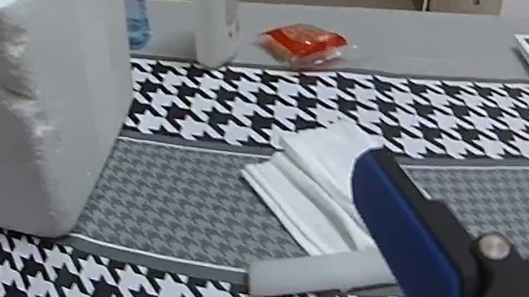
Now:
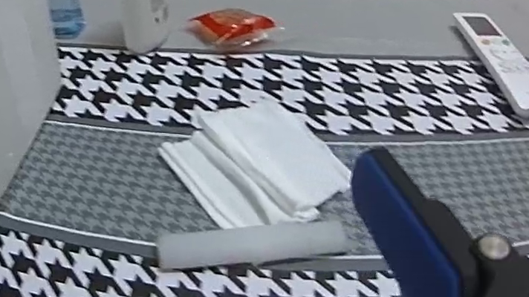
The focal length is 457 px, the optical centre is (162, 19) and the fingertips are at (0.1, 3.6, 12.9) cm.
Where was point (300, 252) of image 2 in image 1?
[386, 277]
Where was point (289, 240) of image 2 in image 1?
[376, 265]
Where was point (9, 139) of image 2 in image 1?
[87, 159]
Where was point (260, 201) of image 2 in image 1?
[346, 226]
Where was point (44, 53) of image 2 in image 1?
[120, 68]
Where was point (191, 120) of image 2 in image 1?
[270, 140]
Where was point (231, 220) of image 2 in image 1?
[318, 246]
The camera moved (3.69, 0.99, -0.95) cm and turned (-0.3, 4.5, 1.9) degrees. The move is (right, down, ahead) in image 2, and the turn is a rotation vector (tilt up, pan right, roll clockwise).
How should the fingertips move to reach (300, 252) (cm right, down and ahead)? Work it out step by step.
Same point in image 1: (386, 277)
Lens distortion: too large to triangulate
Depth by eye ≈ 22.0 cm
Right of the camera ≈ 7.6 cm
Down from the camera ≈ 12.8 cm
From the fingertips = (right, down, depth) - fingertips = (7.6, 12.8, 22.0) - (0.1, 3.6, 12.9) = (7.5, 9.2, 9.1) cm
Between the fingers? no
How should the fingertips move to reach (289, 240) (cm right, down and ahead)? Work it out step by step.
Same point in image 1: (376, 265)
Lens distortion: too large to triangulate
Depth by eye ≈ 22.5 cm
Right of the camera ≈ 7.0 cm
Down from the camera ≈ 12.3 cm
From the fingertips = (right, down, depth) - fingertips = (7.0, 12.3, 22.5) - (0.1, 3.6, 12.9) = (6.9, 8.7, 9.6) cm
Between the fingers? no
